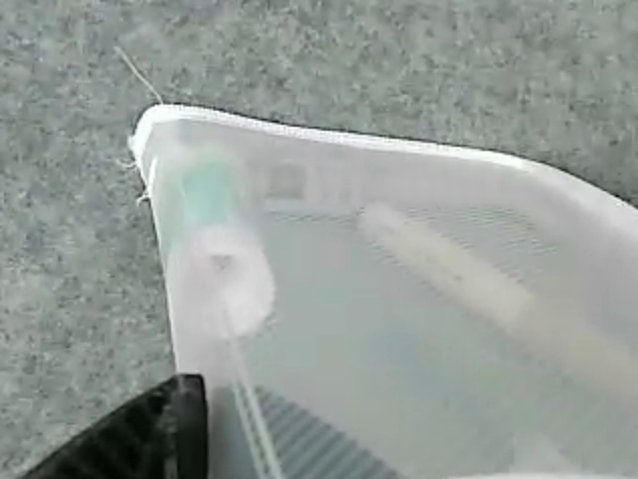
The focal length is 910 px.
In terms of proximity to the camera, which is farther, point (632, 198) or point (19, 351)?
point (632, 198)

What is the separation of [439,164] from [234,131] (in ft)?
0.206

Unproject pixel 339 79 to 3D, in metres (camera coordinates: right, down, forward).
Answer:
(0.006, -0.049, 0.280)

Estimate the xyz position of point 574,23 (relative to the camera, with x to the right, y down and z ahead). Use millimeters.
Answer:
(80, -67, 295)

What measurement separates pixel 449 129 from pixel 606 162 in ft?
0.171

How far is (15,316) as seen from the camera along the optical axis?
26.2cm

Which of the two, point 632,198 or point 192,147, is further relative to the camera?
point 632,198

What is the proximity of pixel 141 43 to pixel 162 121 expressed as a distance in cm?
2.4

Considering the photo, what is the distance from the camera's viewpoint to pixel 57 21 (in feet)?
0.870

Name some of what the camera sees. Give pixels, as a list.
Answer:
- green-capped pen [214, 242]
- mesh [486, 373]

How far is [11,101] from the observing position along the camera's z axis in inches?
10.33

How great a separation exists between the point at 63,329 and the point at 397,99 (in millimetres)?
122

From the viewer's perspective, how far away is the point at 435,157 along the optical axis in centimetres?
28.2

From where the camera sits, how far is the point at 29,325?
0.263 meters

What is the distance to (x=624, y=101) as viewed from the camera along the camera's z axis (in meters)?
0.298

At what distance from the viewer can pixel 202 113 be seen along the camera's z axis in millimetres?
272

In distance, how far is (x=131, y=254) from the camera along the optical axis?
0.881ft
